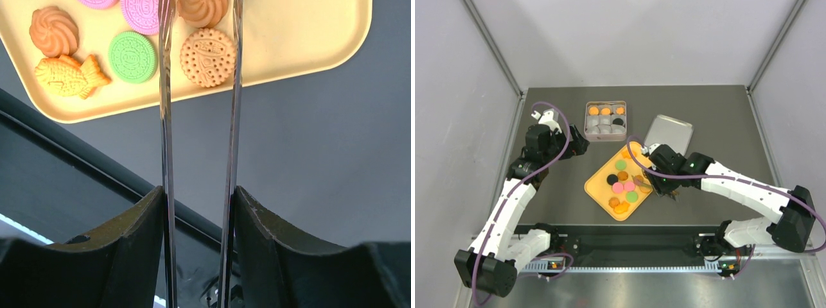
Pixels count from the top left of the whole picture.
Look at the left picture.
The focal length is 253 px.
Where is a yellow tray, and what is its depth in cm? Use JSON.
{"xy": [302, 38], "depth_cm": 21.2}
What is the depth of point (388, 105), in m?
0.229
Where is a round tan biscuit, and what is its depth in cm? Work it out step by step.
Pixel: (207, 56)
Edges: (207, 28), (207, 87)
Apparent span = 87 − 28 = 59 px
Actual span ≈ 4.8 cm
Distance from the camera = focal length × actual span / apparent span = 253 × 4.8 / 59 = 20.6 cm
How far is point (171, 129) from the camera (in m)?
0.251
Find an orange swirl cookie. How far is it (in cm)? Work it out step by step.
Pixel: (202, 9)
Edges: (178, 13), (225, 13)
Apparent span = 225 − 178 = 47 px
Actual span ≈ 3.9 cm
Distance from the camera = focal length × actual span / apparent span = 253 × 3.9 / 47 = 21.0 cm
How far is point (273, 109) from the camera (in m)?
0.241
